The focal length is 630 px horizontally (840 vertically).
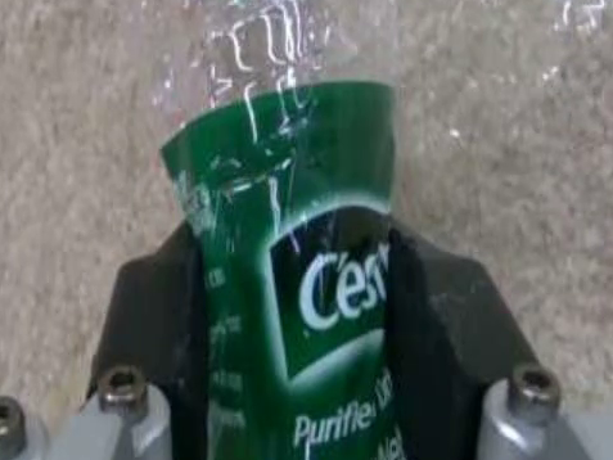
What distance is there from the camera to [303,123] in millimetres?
107

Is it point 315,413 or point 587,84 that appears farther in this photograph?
point 587,84

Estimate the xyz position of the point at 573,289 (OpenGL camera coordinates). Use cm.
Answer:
(5.5, -1.0, -13.7)

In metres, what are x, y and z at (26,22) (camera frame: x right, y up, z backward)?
(-0.075, 0.042, -0.163)

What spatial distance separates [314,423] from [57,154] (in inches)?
3.76

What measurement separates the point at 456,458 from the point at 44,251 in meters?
0.122

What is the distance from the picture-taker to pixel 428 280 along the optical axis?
0.338 ft

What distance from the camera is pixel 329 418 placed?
112 mm

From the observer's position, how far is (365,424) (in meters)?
0.115

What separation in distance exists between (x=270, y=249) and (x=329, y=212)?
1.1 cm

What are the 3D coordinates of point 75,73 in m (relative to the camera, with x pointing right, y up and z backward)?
(-0.061, 0.031, -0.161)

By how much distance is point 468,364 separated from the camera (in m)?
0.088

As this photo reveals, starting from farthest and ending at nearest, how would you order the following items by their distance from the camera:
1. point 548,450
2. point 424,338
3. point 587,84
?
point 587,84, point 424,338, point 548,450

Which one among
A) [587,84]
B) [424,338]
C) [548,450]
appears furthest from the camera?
[587,84]

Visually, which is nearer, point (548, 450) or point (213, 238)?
point (548, 450)

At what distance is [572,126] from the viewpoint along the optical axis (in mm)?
135

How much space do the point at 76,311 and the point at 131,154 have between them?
37 mm

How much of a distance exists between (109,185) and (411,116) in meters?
0.077

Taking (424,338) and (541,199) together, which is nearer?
(424,338)

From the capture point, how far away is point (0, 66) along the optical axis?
6.53 inches

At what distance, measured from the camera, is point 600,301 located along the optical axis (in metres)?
0.136

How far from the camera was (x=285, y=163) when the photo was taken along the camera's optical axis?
0.106 metres
